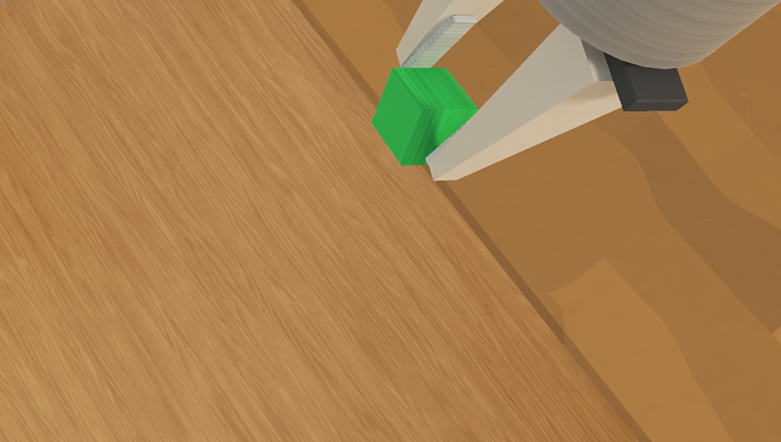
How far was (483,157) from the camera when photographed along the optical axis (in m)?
0.410

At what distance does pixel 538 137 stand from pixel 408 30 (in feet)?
0.210

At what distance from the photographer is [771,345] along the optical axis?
0.681m

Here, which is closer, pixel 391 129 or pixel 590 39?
pixel 590 39

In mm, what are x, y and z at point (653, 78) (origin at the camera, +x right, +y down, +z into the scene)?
(67, -36, 349)

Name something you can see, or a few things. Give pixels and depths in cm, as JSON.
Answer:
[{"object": "cube", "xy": [420, 111], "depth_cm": 42.2}]

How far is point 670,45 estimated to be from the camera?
335 mm

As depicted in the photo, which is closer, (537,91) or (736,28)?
(736,28)

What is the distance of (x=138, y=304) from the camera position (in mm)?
1601

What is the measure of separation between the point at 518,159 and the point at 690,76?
10.2 cm

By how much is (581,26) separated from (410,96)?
10.2cm

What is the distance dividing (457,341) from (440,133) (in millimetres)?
1098

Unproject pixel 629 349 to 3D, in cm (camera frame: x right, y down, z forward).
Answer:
(12.1, 6.5, 69.3)

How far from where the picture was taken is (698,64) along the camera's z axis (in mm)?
739

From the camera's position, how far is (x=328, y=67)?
1.664 meters

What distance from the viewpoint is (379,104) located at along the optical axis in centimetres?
44.1

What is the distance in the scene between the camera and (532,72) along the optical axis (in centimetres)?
37.2

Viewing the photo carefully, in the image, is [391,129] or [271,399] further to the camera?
[271,399]
